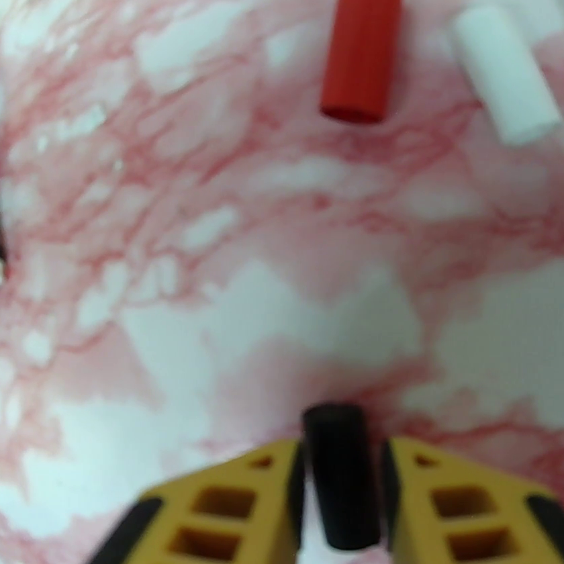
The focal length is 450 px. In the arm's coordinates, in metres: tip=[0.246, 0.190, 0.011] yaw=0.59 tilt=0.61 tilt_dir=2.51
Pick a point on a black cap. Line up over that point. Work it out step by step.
Black cap: pixel (343, 480)
Spot straight below the gripper: (358, 458)
Gap right in the image ≈ -0.003 m
Gap up in the image ≈ -0.006 m
Image right, in the arm's axes = (cos(yaw), sin(yaw)) = (cos(0.59), sin(0.59)) = (0.831, 0.556)
Image up, in the arm's axes = (-sin(yaw), cos(yaw)) = (-0.556, 0.831)
Move = gap right * image right + gap up * image up = -0.003 * (0.831, 0.556) + (-0.006) * (-0.556, 0.831) = (0.001, -0.007) m
New position = tip + move = (0.246, 0.190) + (0.001, -0.007) = (0.247, 0.183) m
Length of the move = sqrt(0.001^2 + (-0.007)^2) = 0.007 m
Lined up already (within 0.02 m)? 0.007 < 0.02, so yes
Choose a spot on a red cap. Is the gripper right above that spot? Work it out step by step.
Red cap: pixel (362, 48)
Spot straight below the gripper: (358, 458)
Gap right in the image ≈ 0.004 m
Gap up in the image ≈ 0.092 m
Image right, in the arm's axes = (cos(yaw), sin(yaw)) = (cos(0.59), sin(0.59)) = (0.831, 0.556)
Image up, in the arm's axes = (-sin(yaw), cos(yaw)) = (-0.556, 0.831)
Move = gap right * image right + gap up * image up = 0.004 * (0.831, 0.556) + 0.092 * (-0.556, 0.831) = (-0.048, 0.079) m
New position = tip + move = (0.246, 0.190) + (-0.048, 0.079) = (0.198, 0.269) m
Length of the move = sqrt((-0.048)^2 + 0.079^2) = 0.092 m
Lined up (within 0.02 m)? 0.092 >= 0.02, so no
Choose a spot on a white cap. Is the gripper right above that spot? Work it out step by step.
White cap: pixel (505, 74)
Spot straight below the gripper: (358, 458)
Gap right in the image ≈ 0.035 m
Gap up in the image ≈ 0.083 m
Image right, in the arm's axes = (cos(yaw), sin(yaw)) = (cos(0.59), sin(0.59)) = (0.831, 0.556)
Image up, in the arm's axes = (-sin(yaw), cos(yaw)) = (-0.556, 0.831)
Move = gap right * image right + gap up * image up = 0.035 * (0.831, 0.556) + 0.083 * (-0.556, 0.831) = (-0.017, 0.088) m
New position = tip + move = (0.246, 0.190) + (-0.017, 0.088) = (0.229, 0.278) m
Length of the move = sqrt((-0.017)^2 + 0.088^2) = 0.090 m
Lined up (within 0.02 m)? 0.090 >= 0.02, so no
